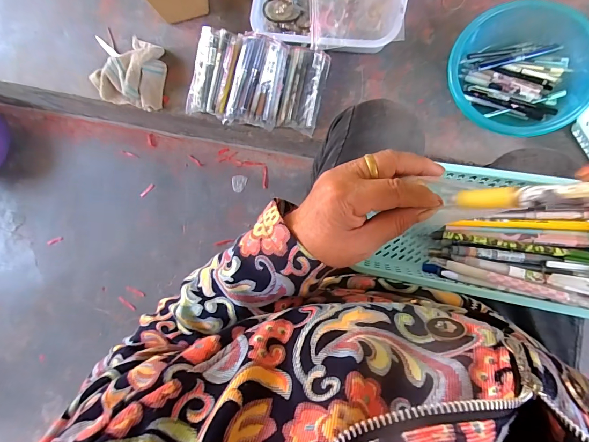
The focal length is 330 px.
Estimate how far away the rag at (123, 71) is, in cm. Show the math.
Edge pixels: (88, 76), (166, 76)
Physical size: about 17.6 cm
Apparent size = 166 - 88 = 78 px
Depth = focal length * physical size / apparent size = 330 * 17.6 / 78 = 74.5 cm
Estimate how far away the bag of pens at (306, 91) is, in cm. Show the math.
Edge pixels: (311, 49), (296, 130)
Physical size: about 16.5 cm
Apparent size = sqrt((311 - 296)^2 + (130 - 49)^2) = 82 px
Depth = focal length * physical size / apparent size = 330 * 16.5 / 82 = 66.4 cm
